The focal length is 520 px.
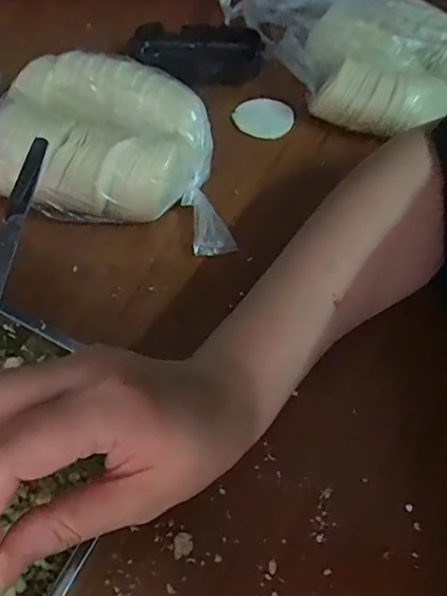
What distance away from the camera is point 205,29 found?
47.2 cm

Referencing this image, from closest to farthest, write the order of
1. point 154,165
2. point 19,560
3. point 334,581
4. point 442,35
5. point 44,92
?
point 19,560 < point 334,581 < point 154,165 < point 44,92 < point 442,35

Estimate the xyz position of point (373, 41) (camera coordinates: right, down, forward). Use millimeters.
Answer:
(127, -218, 457)

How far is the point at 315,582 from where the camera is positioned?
0.258 m

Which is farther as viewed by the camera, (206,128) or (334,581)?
(206,128)

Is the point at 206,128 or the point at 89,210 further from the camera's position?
the point at 206,128

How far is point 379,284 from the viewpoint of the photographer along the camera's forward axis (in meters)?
0.304

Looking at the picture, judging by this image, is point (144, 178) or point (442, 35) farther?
point (442, 35)

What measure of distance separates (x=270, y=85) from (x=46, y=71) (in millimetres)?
187

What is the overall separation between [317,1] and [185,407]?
16.20 inches

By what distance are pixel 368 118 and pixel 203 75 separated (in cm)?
15.8

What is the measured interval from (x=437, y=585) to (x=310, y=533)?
65 millimetres

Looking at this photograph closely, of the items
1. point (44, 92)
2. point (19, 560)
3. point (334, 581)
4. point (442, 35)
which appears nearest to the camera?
point (19, 560)

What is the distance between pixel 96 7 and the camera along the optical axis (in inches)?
20.34

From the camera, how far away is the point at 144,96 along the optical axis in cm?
36.1

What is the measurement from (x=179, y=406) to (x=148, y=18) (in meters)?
0.406

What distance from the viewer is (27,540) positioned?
17.9cm

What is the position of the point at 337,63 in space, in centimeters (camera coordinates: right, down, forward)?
(9.1, -18.8, 42.9)

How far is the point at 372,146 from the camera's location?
42.6 cm

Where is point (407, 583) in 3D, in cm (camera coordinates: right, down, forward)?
(9.3, 14.4, 26.0)

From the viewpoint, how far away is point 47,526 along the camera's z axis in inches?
7.19

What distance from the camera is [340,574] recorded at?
0.859ft

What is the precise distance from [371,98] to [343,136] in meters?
0.036
